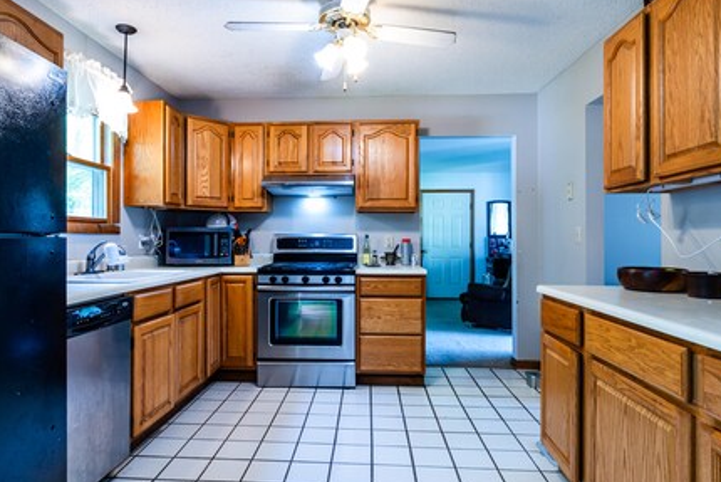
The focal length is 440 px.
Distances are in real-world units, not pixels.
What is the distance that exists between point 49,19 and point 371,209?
8.23ft

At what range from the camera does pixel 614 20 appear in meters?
2.59

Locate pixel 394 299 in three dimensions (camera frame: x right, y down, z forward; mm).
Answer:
(255, 450, 3386)

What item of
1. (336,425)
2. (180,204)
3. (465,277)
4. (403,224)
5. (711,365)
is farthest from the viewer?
(465,277)

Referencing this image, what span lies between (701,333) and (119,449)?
228 cm

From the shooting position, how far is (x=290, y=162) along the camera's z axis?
12.1 ft

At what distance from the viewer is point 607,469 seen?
1.64 m

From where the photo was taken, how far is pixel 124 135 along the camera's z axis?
2.72 meters

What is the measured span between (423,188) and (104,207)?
5587mm

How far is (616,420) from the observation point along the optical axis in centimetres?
159

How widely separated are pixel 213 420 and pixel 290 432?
0.52 meters

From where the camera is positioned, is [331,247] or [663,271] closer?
[663,271]

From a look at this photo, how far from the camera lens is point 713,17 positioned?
4.91ft

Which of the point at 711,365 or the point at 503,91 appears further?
the point at 503,91

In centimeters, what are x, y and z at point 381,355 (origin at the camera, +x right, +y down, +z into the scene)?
(15, 88, 339)

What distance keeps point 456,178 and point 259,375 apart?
212 inches

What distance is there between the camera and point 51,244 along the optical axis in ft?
3.67

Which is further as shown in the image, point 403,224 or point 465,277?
point 465,277

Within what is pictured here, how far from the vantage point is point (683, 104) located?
1660 mm

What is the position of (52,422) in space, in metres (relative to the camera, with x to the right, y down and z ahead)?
(-0.82, 0.48, 1.13)

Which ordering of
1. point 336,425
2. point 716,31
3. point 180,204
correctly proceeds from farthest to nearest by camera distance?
point 180,204 → point 336,425 → point 716,31

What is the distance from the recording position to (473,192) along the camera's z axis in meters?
7.64

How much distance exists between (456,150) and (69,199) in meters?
4.44
